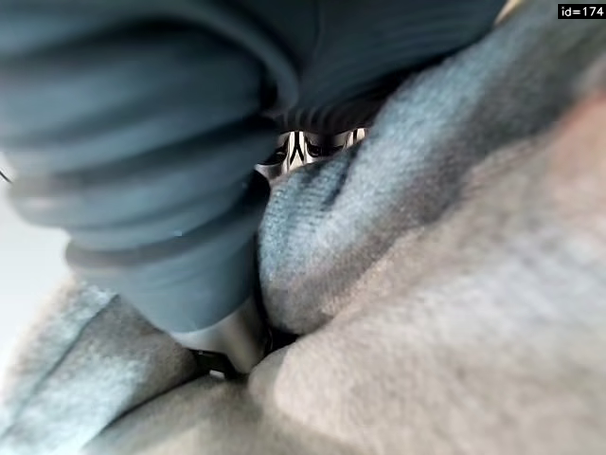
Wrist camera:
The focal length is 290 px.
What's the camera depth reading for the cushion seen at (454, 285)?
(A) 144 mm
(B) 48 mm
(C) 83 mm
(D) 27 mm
(B) 48 mm
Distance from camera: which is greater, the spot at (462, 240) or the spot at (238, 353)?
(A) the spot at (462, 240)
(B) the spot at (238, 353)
(B) the spot at (238, 353)
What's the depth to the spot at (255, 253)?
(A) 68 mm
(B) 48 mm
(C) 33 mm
(A) 68 mm
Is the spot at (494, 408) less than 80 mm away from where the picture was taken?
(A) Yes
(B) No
(A) Yes
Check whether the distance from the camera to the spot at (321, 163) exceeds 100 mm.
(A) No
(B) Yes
(A) No
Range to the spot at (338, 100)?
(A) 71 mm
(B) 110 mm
(A) 71 mm
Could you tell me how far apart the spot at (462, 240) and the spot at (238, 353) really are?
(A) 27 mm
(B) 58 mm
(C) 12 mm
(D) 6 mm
(B) 58 mm
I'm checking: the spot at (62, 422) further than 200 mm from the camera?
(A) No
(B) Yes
(A) No
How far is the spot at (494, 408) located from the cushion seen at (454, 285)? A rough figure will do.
18 mm
